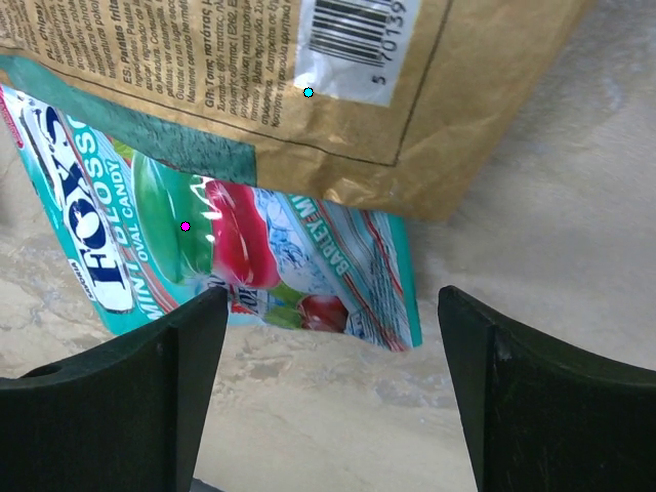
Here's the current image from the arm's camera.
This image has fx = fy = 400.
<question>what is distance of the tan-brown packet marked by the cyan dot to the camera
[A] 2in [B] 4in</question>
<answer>[B] 4in</answer>
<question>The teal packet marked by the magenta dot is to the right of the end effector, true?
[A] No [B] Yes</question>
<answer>[A] No</answer>
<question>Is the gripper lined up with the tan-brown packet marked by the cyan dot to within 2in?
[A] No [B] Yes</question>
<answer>[A] No</answer>
